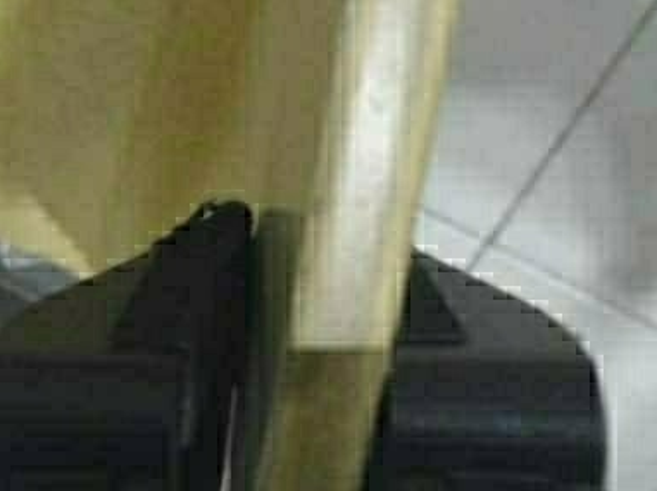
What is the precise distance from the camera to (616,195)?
3.109ft

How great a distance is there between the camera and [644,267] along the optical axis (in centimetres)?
98.1

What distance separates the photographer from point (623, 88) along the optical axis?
0.894m

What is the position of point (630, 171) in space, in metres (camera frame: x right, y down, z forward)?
(0.254, -0.062, 0.933)

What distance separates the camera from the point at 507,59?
2.957ft

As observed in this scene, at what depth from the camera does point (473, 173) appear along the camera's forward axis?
38.07 inches

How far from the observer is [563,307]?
1.025 metres

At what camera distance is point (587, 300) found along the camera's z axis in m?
1.014

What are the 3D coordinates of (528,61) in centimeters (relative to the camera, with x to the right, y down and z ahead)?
(16.3, -15.1, 89.8)

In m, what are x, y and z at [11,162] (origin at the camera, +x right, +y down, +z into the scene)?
(-0.156, -0.041, 0.544)

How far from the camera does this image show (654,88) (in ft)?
2.913

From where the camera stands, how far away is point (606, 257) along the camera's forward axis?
98.4 centimetres
